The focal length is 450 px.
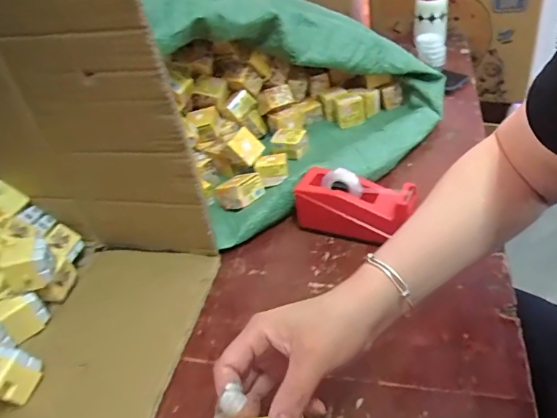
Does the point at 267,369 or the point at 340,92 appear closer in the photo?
the point at 267,369

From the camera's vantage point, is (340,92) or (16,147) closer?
(16,147)

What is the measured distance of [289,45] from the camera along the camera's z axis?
70.8 centimetres

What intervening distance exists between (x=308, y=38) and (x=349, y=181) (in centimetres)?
31.1

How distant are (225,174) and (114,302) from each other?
10.09 inches

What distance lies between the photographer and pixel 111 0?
39.4 cm

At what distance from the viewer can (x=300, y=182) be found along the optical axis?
0.564 metres

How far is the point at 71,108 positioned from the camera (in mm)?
488

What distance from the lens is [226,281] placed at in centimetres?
54.6

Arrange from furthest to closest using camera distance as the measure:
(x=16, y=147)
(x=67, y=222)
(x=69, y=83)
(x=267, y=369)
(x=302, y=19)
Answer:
(x=302, y=19), (x=67, y=222), (x=16, y=147), (x=69, y=83), (x=267, y=369)

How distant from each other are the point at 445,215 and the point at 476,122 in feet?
1.419

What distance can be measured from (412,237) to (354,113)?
1.466 feet

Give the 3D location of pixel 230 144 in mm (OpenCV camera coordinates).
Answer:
(-71, -96, 675)

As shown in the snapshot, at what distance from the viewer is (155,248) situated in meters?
0.589

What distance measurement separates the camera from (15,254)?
506 millimetres

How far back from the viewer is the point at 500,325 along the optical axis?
432 millimetres

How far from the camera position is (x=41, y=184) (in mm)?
574

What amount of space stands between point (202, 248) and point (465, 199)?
0.320m

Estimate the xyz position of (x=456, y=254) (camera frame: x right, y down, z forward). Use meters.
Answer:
(0.150, 0.038, 0.367)

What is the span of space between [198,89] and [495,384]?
1.963 ft

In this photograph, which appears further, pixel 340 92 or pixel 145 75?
pixel 340 92

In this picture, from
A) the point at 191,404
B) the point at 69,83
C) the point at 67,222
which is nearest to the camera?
the point at 191,404

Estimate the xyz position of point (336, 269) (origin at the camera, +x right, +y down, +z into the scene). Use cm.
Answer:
(6.8, 7.1, 52.5)
